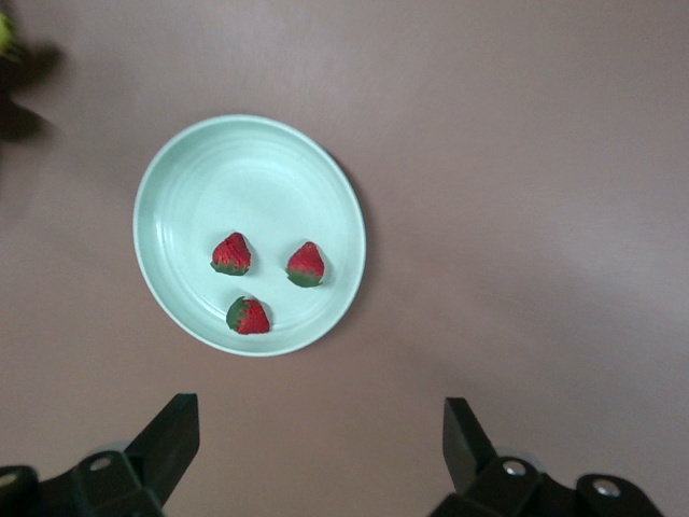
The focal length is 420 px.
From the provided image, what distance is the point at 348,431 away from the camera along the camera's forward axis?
1.302 ft

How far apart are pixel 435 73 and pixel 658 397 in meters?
0.322

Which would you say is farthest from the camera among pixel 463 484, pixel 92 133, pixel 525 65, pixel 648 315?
pixel 92 133

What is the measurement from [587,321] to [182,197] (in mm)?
355

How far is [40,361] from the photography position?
1.425 ft

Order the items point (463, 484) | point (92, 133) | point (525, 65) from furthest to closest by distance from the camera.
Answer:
point (92, 133)
point (525, 65)
point (463, 484)

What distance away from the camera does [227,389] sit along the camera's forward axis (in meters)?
0.407

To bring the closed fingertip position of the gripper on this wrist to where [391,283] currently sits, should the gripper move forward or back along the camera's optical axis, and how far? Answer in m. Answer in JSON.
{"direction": "forward", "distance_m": 0.193}

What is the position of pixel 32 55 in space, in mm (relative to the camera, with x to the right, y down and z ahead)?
(-271, -179, 357)

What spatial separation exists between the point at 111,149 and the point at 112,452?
33.2 cm

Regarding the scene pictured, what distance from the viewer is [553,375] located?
35.4 cm

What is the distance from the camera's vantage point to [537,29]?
0.971 feet

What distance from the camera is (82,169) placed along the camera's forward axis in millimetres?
376

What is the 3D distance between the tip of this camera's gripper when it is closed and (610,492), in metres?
0.100

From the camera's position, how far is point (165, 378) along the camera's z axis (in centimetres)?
41.5

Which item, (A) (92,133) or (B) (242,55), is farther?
(A) (92,133)

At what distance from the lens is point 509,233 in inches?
13.08

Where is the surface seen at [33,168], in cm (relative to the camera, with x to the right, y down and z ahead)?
(-29.1, -8.8, 38.3)

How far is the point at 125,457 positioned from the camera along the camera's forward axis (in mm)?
109

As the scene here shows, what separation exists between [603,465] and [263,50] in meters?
0.457

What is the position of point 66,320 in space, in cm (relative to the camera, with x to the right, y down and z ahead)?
(-28.4, 5.8, 41.7)

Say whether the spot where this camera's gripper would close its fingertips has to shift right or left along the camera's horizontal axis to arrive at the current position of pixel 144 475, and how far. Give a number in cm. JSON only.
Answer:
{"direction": "left", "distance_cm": 4.5}

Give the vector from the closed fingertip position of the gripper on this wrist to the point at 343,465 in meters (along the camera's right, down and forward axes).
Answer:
(0.006, 0.136, 0.242)

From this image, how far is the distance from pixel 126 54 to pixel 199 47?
6.6cm

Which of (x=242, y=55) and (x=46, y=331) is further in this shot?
(x=46, y=331)

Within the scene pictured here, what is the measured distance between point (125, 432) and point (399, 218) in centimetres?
36.6

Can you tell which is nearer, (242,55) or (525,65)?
(525,65)
